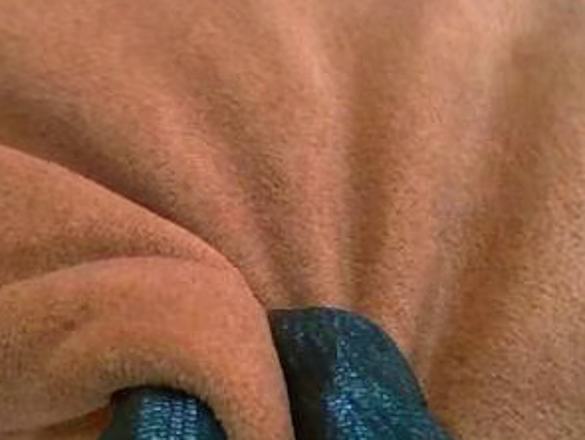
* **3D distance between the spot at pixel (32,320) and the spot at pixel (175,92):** 41 mm
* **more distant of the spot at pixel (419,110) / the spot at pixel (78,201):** The spot at pixel (419,110)
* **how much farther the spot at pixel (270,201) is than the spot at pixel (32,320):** 21 mm
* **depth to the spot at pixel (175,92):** 110 mm
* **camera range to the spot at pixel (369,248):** 104 mm
